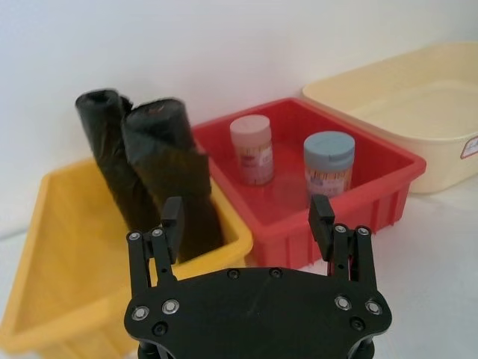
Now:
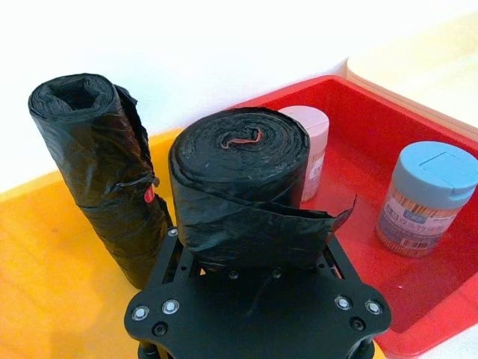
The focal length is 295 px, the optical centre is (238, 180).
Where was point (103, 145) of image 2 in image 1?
[110, 123]
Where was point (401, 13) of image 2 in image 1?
[352, 51]
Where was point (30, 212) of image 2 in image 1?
[71, 182]
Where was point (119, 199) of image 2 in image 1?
[120, 160]
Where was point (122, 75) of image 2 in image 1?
[133, 95]
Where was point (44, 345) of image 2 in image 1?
[71, 259]
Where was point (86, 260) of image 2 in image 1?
[103, 218]
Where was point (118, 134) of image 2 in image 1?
[117, 117]
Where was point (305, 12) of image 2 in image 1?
[263, 53]
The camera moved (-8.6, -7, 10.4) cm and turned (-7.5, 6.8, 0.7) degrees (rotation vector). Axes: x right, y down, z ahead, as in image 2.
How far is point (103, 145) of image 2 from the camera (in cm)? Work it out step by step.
Same point in image 1: (110, 123)
Lens distortion: small
With the camera's turn undone = (110, 123) rotated by (7.5, -6.8, -0.7) degrees = (59, 79)
Disparity in y = 79 - 145 = -66 px
Pixels from centre = 79 - 180 = -101 px
Depth = (focal length * move down - pixels from centre * move ahead) / disparity = (295 * (-7) - (-101) * 10.4) / (-66) = (-2065 - (-1050.4)) / (-66) = -1014.6 / (-66) = 15.4 cm
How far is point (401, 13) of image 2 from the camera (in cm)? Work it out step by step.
Same point in image 1: (352, 51)
Lens distortion: small
With the camera's turn undone = (352, 51) rotated by (7.5, -6.8, -0.7) degrees = (318, 7)
Disparity in x = 318 - 401 = -83 px
Pixels from centre = 318 - 238 = 80 px
Depth = (focal length * move right - pixels from centre * move ahead) / disparity = (295 * (-8.6) - 80 * 10.4) / (-83) = (-2537 - 832) / (-83) = -3369 / (-83) = 40.6 cm
